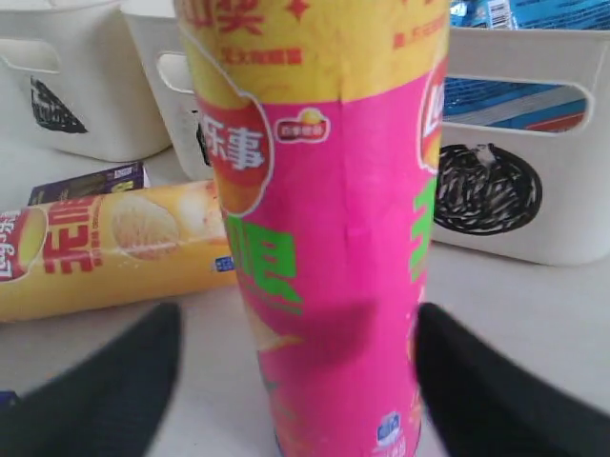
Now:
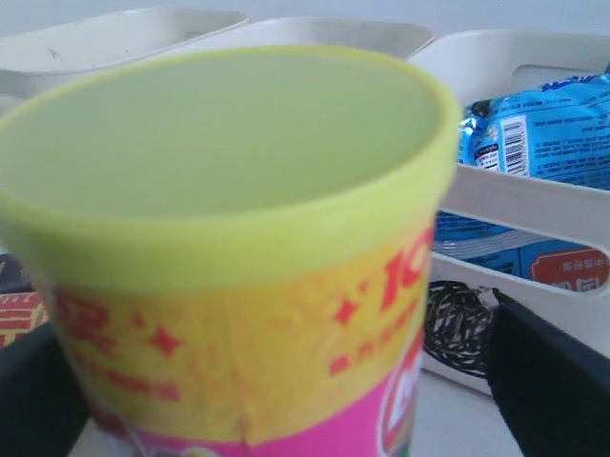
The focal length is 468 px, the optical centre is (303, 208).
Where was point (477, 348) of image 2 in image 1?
[478, 207]
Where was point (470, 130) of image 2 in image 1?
[462, 14]
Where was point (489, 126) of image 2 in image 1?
[477, 8]
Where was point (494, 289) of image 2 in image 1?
[490, 145]
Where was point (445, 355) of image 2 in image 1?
[450, 220]
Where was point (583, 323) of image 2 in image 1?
[566, 161]
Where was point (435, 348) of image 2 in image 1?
[440, 215]
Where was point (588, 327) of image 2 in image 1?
[570, 164]
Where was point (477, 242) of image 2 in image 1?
[472, 115]
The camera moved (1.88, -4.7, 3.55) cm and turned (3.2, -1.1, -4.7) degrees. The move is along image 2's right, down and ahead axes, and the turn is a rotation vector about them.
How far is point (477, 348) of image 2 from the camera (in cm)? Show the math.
Match in image 1: (478, 207)
Lens distortion: small
With the camera's turn undone = (478, 207) rotated by (-3.2, 1.1, 4.7) degrees = (487, 248)
Disparity in y = 248 - 348 = -100 px
Pixels from centre = 248 - 208 = 40 px
Depth = (focal length * move down - pixels from centre * move ahead) / disparity = (468 * (-4.7) - 40 * 3.55) / (-100) = (-2199.6 - 142) / (-100) = -2341.6 / (-100) = 23.4 cm
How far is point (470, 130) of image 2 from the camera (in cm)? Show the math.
Match in image 1: (462, 14)
Lens distortion: small
With the camera's turn undone = (462, 14) rotated by (-3.2, 1.1, 4.7) degrees = (483, 56)
Disparity in y = 56 - 130 = -74 px
Pixels from centre = 56 - 208 = -152 px
Depth = (focal length * move down - pixels from centre * move ahead) / disparity = (468 * (-4.7) - (-152) * 3.55) / (-74) = (-2199.6 - (-539.6)) / (-74) = -1660 / (-74) = 22.4 cm
